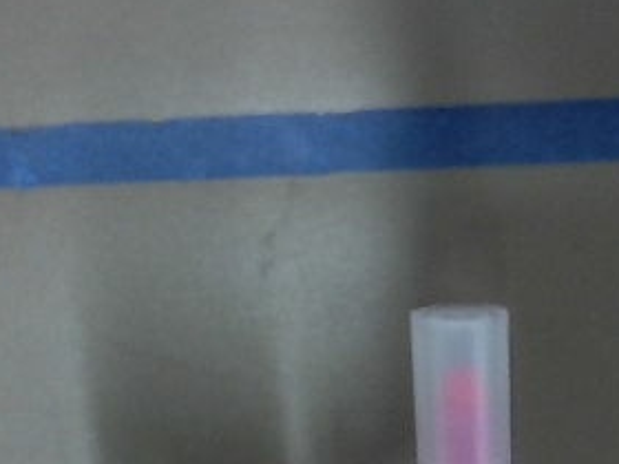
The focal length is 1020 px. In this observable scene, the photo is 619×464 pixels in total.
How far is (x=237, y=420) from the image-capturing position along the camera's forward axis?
16.6 cm

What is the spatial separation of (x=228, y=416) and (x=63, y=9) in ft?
0.221

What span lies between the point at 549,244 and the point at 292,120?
0.044 metres

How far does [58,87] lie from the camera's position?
0.534 feet

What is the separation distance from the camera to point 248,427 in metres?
0.166

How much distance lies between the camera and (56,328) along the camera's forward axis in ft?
0.549

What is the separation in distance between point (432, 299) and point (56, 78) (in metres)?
0.067

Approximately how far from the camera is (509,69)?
0.153m

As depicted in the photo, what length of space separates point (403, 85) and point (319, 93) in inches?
0.51

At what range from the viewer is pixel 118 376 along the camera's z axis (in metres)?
0.168

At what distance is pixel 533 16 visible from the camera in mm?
152

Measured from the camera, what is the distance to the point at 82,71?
162 mm

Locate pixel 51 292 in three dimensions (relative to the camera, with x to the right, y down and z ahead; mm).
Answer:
(-41, 10, 167)

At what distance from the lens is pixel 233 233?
163mm

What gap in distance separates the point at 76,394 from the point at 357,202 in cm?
5.5

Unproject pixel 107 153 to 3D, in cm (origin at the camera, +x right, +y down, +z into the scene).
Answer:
(-3.1, -1.2, 16.3)

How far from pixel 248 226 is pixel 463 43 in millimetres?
43

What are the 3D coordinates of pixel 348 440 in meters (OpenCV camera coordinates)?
(0.006, 0.034, 0.164)
